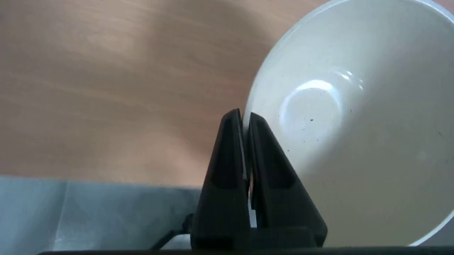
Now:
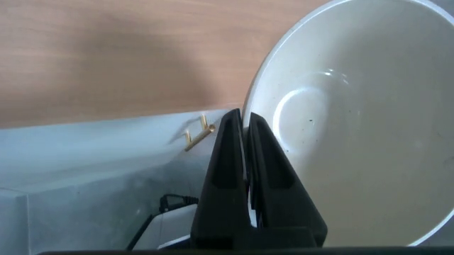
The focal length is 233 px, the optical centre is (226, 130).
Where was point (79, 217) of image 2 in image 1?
[107, 207]
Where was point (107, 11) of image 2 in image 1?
[192, 50]
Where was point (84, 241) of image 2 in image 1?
[105, 232]
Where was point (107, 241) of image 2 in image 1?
[125, 240]
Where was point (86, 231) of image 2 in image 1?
[109, 223]
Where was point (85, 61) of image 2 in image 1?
[152, 106]
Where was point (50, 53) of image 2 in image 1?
[117, 91]
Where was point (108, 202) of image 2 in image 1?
[136, 201]
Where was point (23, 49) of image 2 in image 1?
[91, 83]
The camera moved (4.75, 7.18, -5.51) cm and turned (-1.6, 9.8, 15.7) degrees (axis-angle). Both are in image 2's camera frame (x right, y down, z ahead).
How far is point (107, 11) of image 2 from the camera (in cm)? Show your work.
Match in image 1: (192, 50)
Lens distortion: small
Corrected for the turn = (192, 50) rotated by (1.6, -9.8, -15.7) degrees = (127, 57)
Shift in y = 57 − 11 = 46 px
Pixels from centre = 57 − 130 = -73 px
Depth = (focal length × move down − pixels from centre × move ahead) ÷ shift = (233 × 7.18 − (-73) × (-5.51)) ÷ 46 = (1672.94 − 402.23) ÷ 46 = 1270.71 ÷ 46 = 27.6 cm
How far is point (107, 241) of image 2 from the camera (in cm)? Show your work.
Match in image 1: (125, 240)
Lens distortion: small
Corrected for the turn = (125, 240) rotated by (1.6, -9.8, -15.7) degrees = (112, 271)
Shift in y = 271 − 241 = 30 px
Pixels from centre = 271 − 130 = 141 px
Depth = (focal length × move down − pixels from centre × move ahead) ÷ shift = (233 × 7.18 − 141 × (-5.51)) ÷ 30 = (1672.94 − (-776.91)) ÷ 30 = 2449.85 ÷ 30 = 81.7 cm
